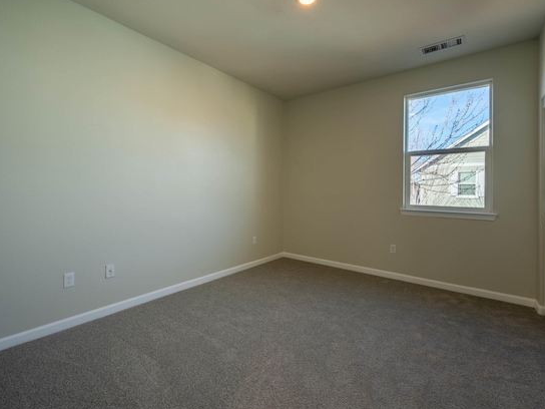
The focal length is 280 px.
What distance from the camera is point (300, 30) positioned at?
8.63 feet

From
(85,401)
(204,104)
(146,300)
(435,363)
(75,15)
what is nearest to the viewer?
(85,401)

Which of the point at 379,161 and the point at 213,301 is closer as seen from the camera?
the point at 213,301

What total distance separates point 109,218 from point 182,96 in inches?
60.7

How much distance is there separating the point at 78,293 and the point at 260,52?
2.95 meters

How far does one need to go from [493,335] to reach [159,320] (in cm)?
273

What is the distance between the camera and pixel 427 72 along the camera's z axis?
339 cm

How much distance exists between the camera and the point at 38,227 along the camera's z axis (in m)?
2.13

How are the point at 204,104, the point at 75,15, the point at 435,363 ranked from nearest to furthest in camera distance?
1. the point at 435,363
2. the point at 75,15
3. the point at 204,104

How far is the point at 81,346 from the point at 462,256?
12.3ft

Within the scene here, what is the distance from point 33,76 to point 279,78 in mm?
2656

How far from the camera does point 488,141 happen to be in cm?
309

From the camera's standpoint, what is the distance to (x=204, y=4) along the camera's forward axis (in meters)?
2.27

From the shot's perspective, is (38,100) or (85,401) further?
(38,100)

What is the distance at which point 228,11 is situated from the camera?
2.36 m

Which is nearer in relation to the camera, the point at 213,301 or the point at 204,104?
the point at 213,301

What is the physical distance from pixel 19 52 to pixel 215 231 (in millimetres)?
2430

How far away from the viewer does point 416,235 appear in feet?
11.6

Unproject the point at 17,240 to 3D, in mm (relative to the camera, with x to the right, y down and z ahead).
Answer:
(-1878, 261, 2035)

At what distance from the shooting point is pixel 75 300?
2.35 meters

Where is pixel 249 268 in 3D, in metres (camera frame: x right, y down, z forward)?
(-0.33, 0.93, 4.10)

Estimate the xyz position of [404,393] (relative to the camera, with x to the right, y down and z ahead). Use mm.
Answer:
(735, 1055, 1595)

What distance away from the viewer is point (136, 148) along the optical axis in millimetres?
2745
